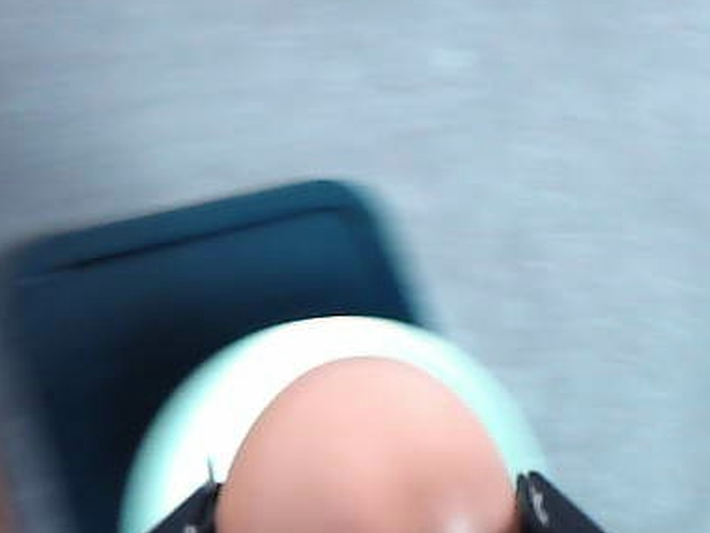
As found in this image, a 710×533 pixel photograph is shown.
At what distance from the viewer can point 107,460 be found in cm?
30.4

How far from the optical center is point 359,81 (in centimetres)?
42.2

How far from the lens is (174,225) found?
0.34 meters

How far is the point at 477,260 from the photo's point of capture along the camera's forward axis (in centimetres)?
40.6

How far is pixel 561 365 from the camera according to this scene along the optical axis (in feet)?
1.32

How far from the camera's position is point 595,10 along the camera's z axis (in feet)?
1.68

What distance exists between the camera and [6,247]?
323mm

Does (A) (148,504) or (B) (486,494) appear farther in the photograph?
(A) (148,504)

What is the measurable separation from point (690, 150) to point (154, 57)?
30.8 cm

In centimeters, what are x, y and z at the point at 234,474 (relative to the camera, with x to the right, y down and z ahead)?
(-1.6, 2.8, 11.4)

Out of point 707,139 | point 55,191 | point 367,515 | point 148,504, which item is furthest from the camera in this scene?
point 707,139

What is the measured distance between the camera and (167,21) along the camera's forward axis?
39.3 centimetres

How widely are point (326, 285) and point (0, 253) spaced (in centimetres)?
12.8

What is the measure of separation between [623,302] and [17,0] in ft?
1.03

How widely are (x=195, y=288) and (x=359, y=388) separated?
0.24 meters

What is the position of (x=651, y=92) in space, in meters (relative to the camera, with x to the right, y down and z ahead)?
(0.175, -0.102, 0.503)

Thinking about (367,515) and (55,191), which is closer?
(367,515)

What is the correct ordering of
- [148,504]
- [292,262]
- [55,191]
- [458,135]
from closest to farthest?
[148,504] < [55,191] < [292,262] < [458,135]

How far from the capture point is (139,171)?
0.36 m

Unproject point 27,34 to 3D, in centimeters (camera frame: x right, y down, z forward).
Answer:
(-13.6, -9.6, 36.3)

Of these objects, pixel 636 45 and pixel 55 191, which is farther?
pixel 636 45

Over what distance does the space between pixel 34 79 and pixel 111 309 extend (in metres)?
0.10
